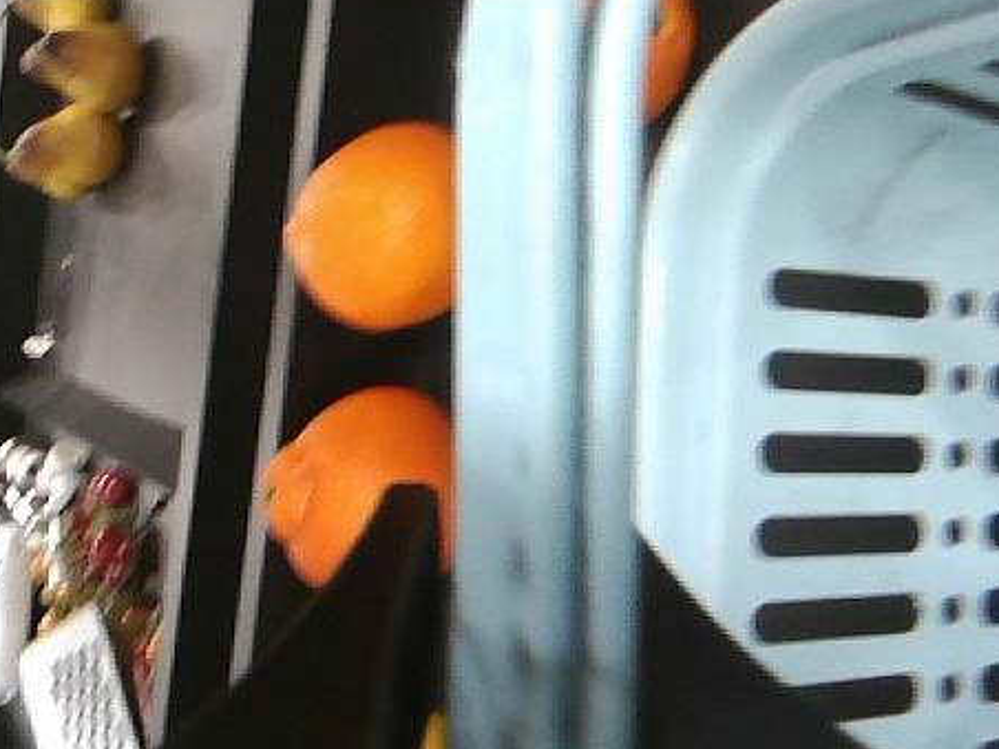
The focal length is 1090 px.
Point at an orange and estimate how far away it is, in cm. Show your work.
Location: (367, 237)
Opposite edges: (369, 133), (369, 330)
Apparent size = 330 - 133 = 197 px
Actual size ≈ 8.8 cm
Depth = focal length * actual size / apparent size = 1090 * 8.8 / 197 = 48.7 cm
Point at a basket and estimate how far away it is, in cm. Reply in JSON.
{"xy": [887, 359], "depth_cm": 23.0}
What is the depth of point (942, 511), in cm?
24.5
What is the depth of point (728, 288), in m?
0.20
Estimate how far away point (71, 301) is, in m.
1.12
